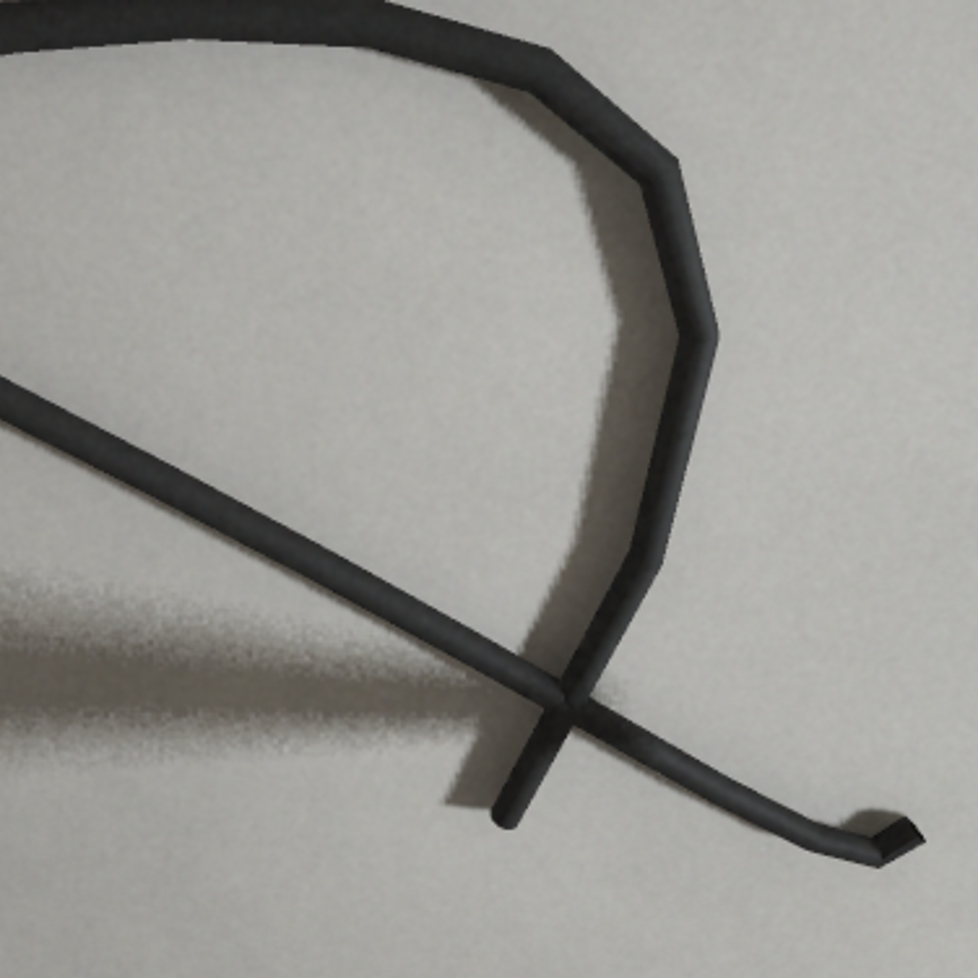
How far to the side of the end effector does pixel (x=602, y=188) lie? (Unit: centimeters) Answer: Approximately 1.2 cm to the right.
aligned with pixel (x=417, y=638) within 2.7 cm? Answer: Yes.
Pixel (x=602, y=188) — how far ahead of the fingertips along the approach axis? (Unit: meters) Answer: Estimated 0.022 m.
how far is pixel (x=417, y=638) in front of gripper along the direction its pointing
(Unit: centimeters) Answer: I'd say 2.1 cm.
